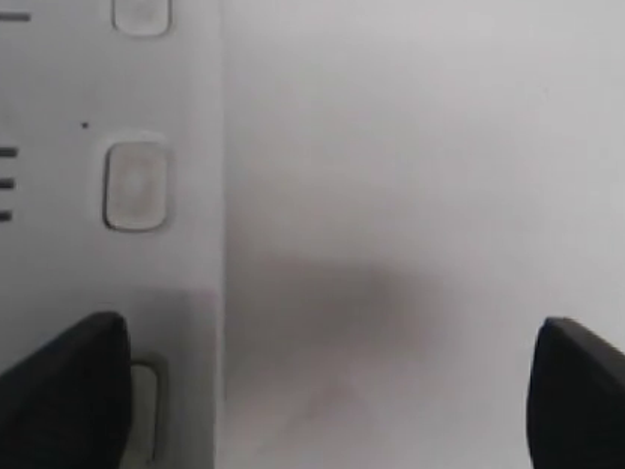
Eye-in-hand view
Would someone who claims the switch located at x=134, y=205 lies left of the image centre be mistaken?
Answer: no
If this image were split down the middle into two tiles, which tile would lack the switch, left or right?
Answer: right
